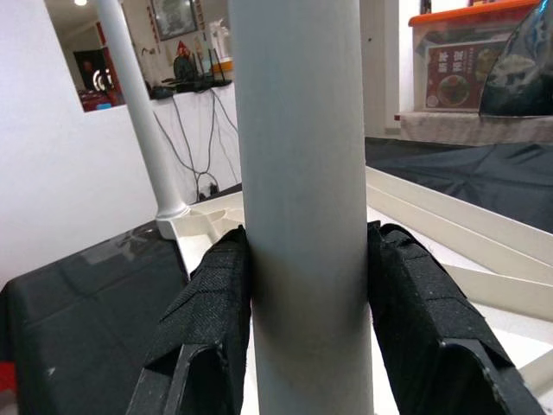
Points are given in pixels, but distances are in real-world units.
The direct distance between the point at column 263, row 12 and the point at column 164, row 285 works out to 0.378 m.
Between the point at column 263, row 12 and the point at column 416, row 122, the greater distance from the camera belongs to the point at column 416, row 122.
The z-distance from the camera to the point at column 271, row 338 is 0.091 m.
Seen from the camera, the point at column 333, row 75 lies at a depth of 0.079 m.
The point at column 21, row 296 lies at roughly 0.409 m from the camera.
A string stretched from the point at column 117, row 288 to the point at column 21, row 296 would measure 0.117 m.
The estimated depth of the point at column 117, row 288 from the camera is 0.407 m.
